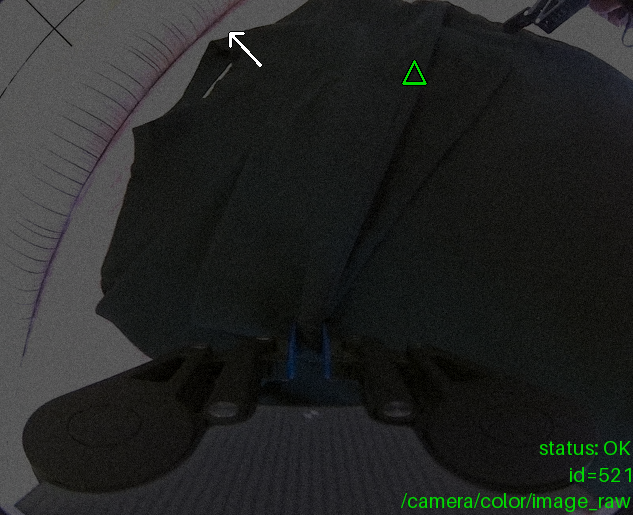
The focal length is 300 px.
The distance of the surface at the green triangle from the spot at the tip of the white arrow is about 27.9 cm.
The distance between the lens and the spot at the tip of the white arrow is 30.3 cm.
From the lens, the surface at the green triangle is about 19.3 cm away.
